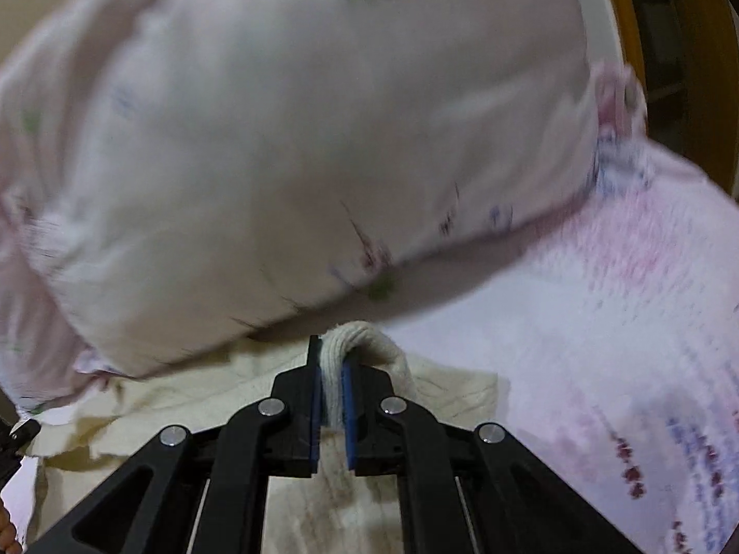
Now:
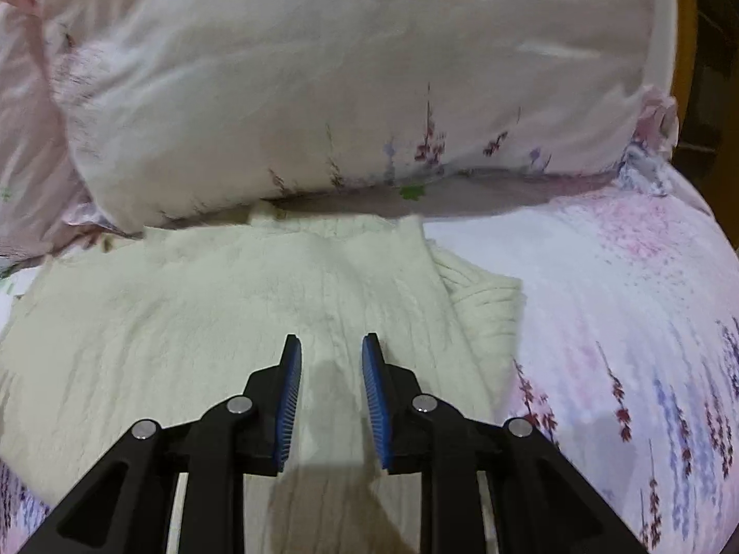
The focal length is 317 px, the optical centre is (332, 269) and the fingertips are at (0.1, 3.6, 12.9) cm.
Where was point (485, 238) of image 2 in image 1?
[461, 329]
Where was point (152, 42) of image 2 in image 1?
[91, 219]
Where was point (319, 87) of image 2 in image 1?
[239, 239]
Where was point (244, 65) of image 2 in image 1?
[170, 236]
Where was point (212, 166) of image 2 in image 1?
[181, 322]
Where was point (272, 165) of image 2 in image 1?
[230, 313]
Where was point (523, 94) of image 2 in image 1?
[455, 165]
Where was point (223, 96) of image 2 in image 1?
[164, 266]
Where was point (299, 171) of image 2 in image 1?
[258, 311]
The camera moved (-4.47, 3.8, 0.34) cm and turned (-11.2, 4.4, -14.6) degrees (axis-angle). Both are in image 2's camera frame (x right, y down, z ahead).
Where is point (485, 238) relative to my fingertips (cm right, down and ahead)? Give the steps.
Match in image 1: (461, 329)
Lens distortion: too large to triangulate
Estimated depth ~ 19.9 cm
Right of the camera ~ 10.5 cm
Down from the camera ~ -2.2 cm
From the fingertips = (right, down, depth) - fingertips = (10.5, -2.2, 19.9) - (0.1, 3.6, 12.9) = (10.4, -5.8, 7.0) cm
Would the fingertips close on that exact spot? no
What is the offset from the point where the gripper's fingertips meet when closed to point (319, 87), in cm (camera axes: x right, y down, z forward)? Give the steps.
Match in image 1: (239, 239)
Lens distortion: large, but it mostly cancels out here
With the camera's turn undone = (239, 239) rotated by (11.2, -4.4, 14.6) degrees = (227, 146)
Disparity in x = 227 - 319 = -92 px
Pixels from centre = 227 - 332 = -105 px
Depth = (focal length * move right - pixels from centre * move ahead) / disparity = (317 * (-4.47) - (-105) * 0.34) / (-92) = (-1416.99 - (-35.7)) / (-92) = -1381.29 / (-92) = 15.0 cm
Right of the camera ~ -0.7 cm
Down from the camera ~ -9.8 cm
From the fingertips = (right, down, depth) - fingertips = (-0.7, -9.8, 15.0) - (0.1, 3.6, 12.9) = (-0.8, -13.4, 2.1) cm
Would the fingertips close on that exact spot? no
